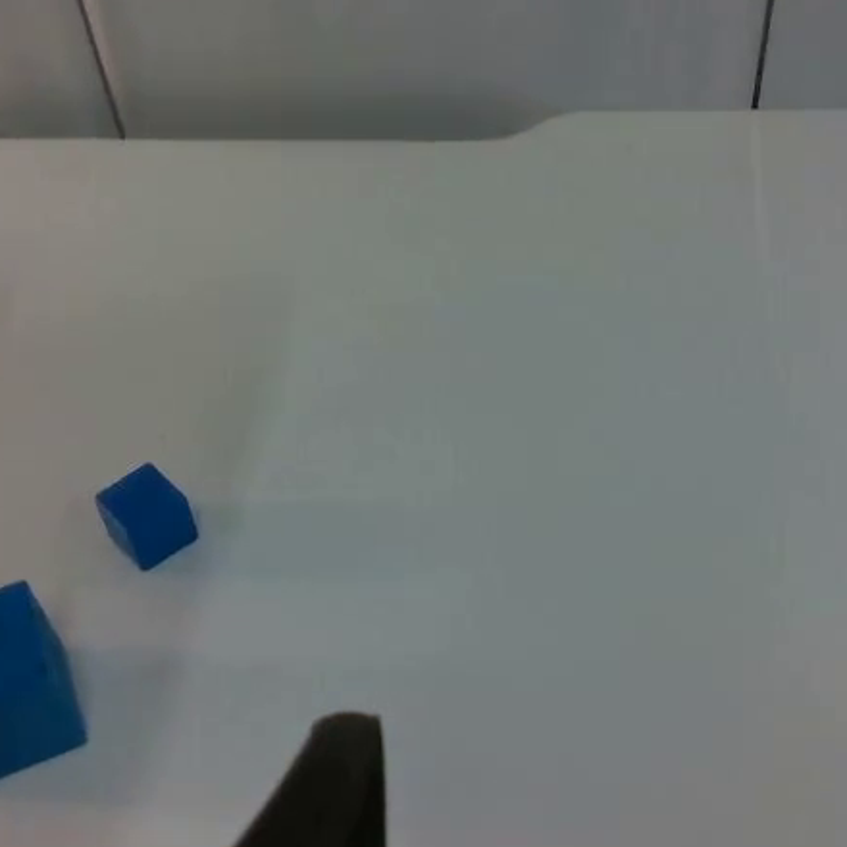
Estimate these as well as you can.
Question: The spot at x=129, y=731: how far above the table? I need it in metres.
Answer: It's 0.000 m up.

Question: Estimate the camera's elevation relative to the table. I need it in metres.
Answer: It's 0.411 m up.

